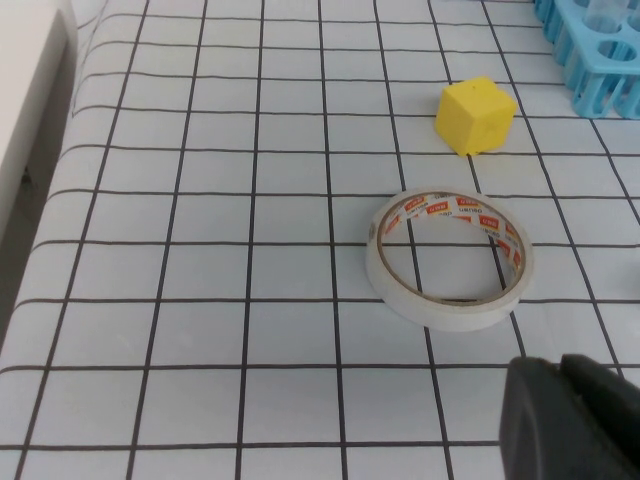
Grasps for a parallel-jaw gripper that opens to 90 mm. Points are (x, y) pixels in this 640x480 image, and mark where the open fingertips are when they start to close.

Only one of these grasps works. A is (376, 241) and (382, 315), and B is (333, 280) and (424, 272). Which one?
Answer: B

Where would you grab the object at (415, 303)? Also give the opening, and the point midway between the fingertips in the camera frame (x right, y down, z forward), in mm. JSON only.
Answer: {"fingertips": [[352, 230], [401, 246]], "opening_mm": 33, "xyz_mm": [34, -5, 386]}

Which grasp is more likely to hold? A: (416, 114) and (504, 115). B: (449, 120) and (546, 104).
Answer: A

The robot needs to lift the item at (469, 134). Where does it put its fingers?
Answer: [[419, 136], [522, 124]]

